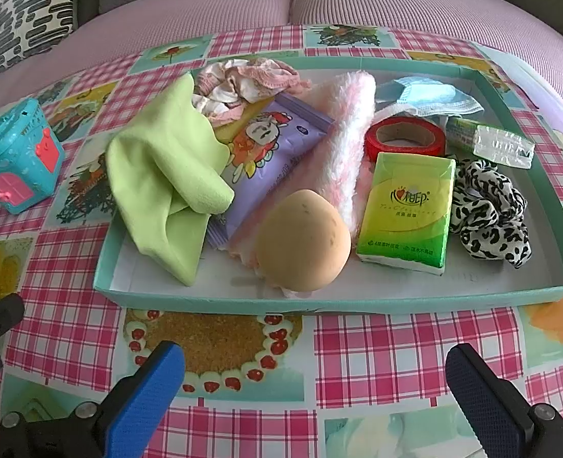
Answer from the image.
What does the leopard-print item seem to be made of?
Soft fabric
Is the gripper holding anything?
No, nothing
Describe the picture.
A shallow box with a pale green rim sits on a patterned, checked tablecloth, holding a green cloth, a purple packet, a tan rounded object, red tape, a yellow-green pack and other small items, with gripper fingers at the bottom edge.
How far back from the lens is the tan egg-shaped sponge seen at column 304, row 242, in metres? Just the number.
0.158
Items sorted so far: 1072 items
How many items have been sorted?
1072 items have been sorted so far.
